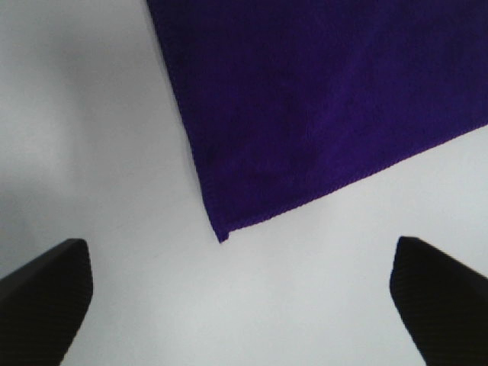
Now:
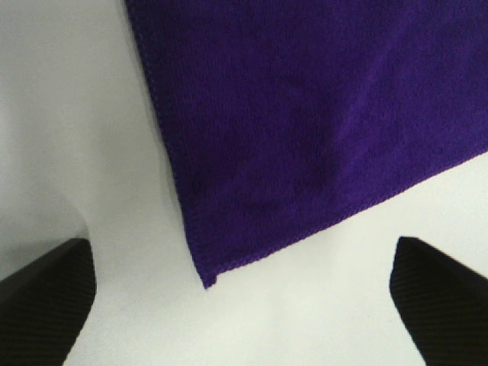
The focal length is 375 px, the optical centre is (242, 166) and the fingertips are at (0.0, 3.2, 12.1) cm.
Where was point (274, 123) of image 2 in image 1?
[271, 109]
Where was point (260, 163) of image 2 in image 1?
[260, 141]
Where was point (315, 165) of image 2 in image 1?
[307, 143]
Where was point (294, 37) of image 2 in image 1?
[284, 40]
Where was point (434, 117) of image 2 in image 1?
[413, 102]
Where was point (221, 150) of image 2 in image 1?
[228, 131]
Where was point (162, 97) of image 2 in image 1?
[181, 90]
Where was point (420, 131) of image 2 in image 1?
[401, 114]
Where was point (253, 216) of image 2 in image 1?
[257, 185]
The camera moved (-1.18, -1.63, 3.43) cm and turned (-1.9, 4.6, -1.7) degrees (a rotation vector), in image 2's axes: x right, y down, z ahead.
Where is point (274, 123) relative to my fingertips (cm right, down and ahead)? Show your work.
Same point in image 1: (271, 109)
Lens distortion: small
Corrected for the turn = (271, 109) rotated by (1.9, -4.6, 1.7) degrees = (243, 97)
Disparity in x = 243 − 274 = -31 px
Pixels from centre = 243 − 242 = 1 px
Depth = (focal length × move right − pixels from centre × move ahead) / disparity = (375 × (-1.18) − 1 × 3.43) / (-31) = (-442.5 − 3.43) / (-31) = -445.93 / (-31) = 14.4 cm
Right of the camera = (x − centre x) × depth / focal length = (274 − 242) × 14.4 / 375 = 1.2 cm
Down from the camera = (y − centre y) × depth / focal length = (123 − 166) × 14.4 / 375 = -1.7 cm
Offset = (right, down, depth) − fingertips = (1.2, -1.7, 14.4) − (0.0, 3.2, 12.1) = (1.2, -4.9, 2.3) cm
Between the fingers? no
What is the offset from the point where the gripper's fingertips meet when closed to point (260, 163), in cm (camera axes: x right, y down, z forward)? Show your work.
Same point in image 1: (260, 141)
Lens distortion: small
Corrected for the turn = (260, 141) rotated by (1.9, -4.6, 1.7) degrees = (231, 129)
Disparity in y = 129 − 163 = -34 px
Pixels from centre = 129 − 166 = -37 px
Depth = (focal length × move down − pixels from centre × move ahead) / disparity = (375 × (-1.63) − (-37) × 3.43) / (-34) = (-611.25 − (-126.91)) / (-34) = -484.34 / (-34) = 14.2 cm
Right of the camera = (x − centre x) × depth / focal length = (260 − 242) × 14.2 / 375 = 0.7 cm
Down from the camera = (y − centre y) × depth / focal length = (163 − 166) × 14.2 / 375 = -0.1 cm
Offset = (right, down, depth) − fingertips = (0.7, -0.1, 14.2) − (0.0, 3.2, 12.1) = (0.7, -3.3, 2.1) cm
Between the fingers? no
